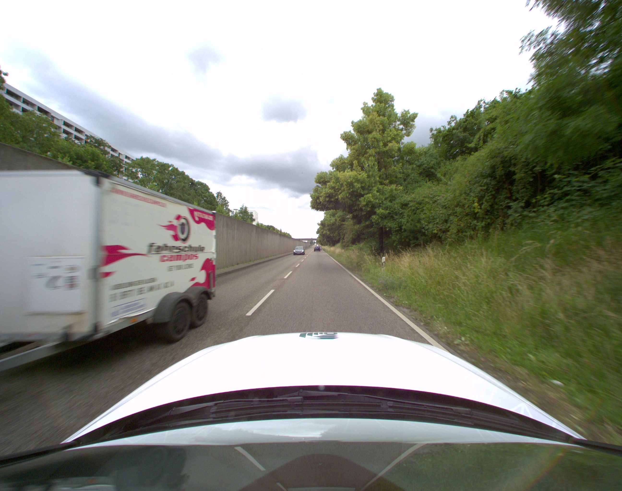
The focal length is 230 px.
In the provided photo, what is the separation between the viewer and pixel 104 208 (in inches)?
136

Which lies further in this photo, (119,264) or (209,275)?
(209,275)

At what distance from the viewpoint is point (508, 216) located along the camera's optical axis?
6947 millimetres

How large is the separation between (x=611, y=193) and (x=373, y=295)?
6.23m

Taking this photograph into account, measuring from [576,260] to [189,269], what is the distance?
283 inches

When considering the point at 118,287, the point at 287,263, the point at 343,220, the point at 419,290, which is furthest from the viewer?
the point at 343,220

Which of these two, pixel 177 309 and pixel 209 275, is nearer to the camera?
pixel 177 309

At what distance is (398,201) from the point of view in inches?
488

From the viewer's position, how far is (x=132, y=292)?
341cm

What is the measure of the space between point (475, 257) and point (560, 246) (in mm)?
1775

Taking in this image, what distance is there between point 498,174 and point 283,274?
9952mm

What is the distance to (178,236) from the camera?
4201 millimetres

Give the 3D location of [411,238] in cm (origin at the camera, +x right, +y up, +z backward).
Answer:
(486, 28, -1174)

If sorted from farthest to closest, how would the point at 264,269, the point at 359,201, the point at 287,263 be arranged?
1. the point at 287,263
2. the point at 264,269
3. the point at 359,201

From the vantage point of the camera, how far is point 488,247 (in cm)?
653

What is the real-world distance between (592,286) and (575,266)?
0.73m

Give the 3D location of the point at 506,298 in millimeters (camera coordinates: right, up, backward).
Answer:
(3737, -1051, -4556)

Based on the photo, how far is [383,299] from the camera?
21.5 ft

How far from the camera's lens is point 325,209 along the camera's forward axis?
16.7m

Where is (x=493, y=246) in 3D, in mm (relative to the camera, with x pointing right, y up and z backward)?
(4965, -68, -6477)

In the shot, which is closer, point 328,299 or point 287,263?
point 328,299

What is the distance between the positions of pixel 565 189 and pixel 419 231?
5.41 m

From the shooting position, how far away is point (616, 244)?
405 centimetres
